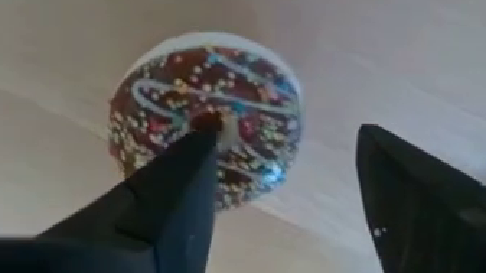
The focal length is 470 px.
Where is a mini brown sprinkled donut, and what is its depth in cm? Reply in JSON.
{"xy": [208, 80], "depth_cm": 10.4}
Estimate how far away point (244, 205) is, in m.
0.141
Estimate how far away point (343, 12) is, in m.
0.119
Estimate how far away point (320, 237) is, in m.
0.151
